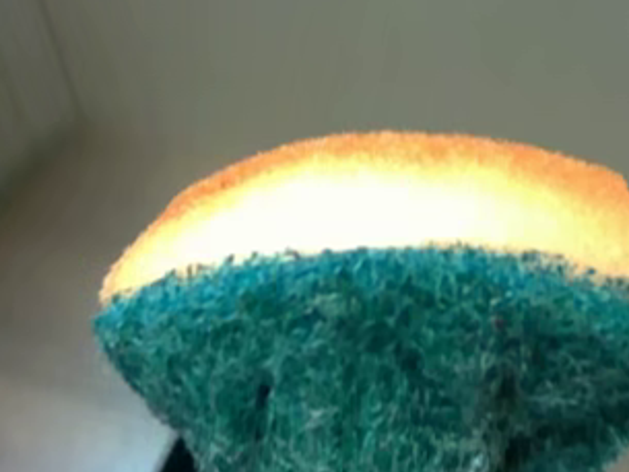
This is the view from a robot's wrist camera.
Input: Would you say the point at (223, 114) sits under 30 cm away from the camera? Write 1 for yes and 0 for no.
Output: 0
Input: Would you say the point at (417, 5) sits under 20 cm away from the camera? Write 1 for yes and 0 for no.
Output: 0
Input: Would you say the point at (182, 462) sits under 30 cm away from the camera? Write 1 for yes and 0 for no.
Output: 0
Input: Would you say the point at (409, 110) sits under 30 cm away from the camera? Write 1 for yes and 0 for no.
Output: 0
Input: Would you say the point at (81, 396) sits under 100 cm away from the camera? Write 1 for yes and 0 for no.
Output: 1
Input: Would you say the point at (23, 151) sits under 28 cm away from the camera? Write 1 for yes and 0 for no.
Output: 0
